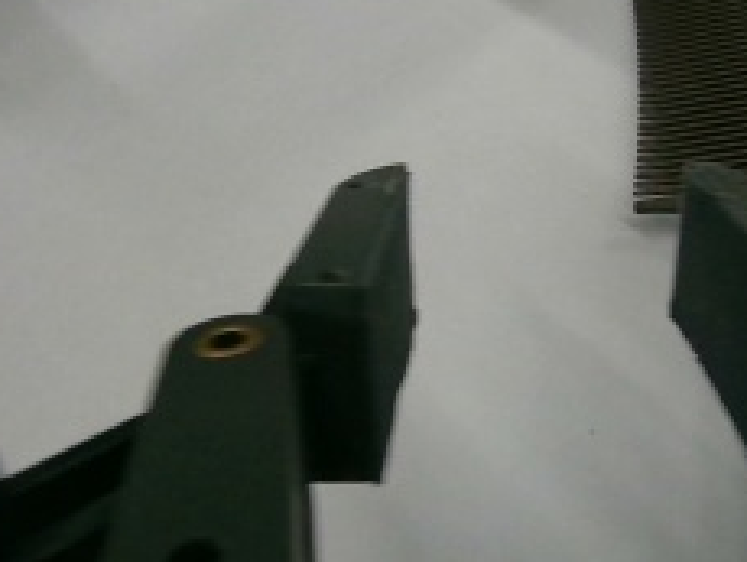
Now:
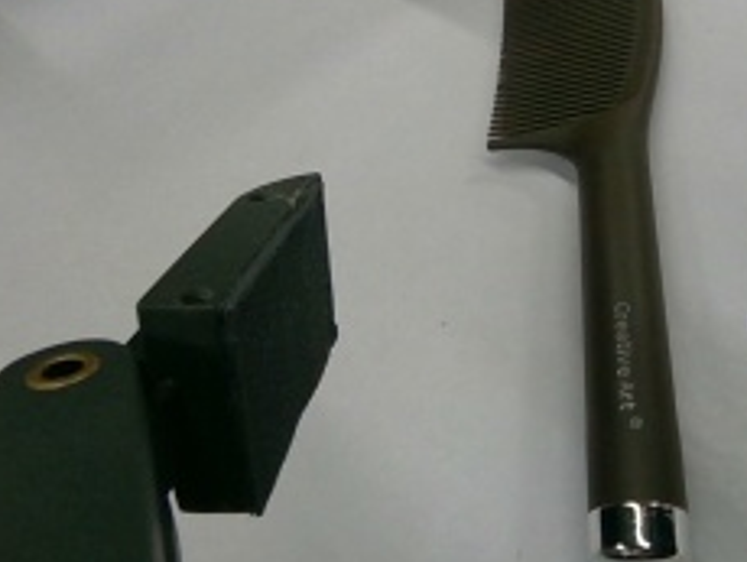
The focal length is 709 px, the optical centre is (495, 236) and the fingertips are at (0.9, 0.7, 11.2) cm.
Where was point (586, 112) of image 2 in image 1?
out of view
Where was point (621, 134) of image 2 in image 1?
out of view
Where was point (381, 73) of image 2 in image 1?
[490, 101]
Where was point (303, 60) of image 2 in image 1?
[395, 79]
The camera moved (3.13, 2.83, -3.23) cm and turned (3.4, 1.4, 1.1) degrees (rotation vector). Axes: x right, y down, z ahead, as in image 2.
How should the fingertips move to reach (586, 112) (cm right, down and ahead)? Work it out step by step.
Same point in image 1: out of view, so can't triangulate
Depth by eye ~ 19.9 cm
Right of the camera = (x - centre x) * depth / focal length = (586 - 495) * 19.9 / 709 = 2.6 cm
Down from the camera = (y - centre y) * depth / focal length = (112 - 236) * 19.9 / 709 = -3.5 cm
Offset = (right, down, depth) - fingertips = (2.6, -3.5, 19.9) - (0.9, 0.7, 11.2) = (1.7, -4.2, 8.7) cm
Would the fingertips close on that exact spot? no
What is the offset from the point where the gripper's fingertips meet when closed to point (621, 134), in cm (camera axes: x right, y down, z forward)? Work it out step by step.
Same point in image 1: out of view, so can't triangulate
Depth by eye ~ 18.7 cm
Right of the camera = (x - centre x) * depth / focal length = (621 - 495) * 18.7 / 709 = 3.3 cm
Down from the camera = (y - centre y) * depth / focal length = (134 - 236) * 18.7 / 709 = -2.7 cm
Offset = (right, down, depth) - fingertips = (3.3, -2.7, 18.7) - (0.9, 0.7, 11.2) = (2.4, -3.4, 7.5) cm
Would the fingertips close on that exact spot? no
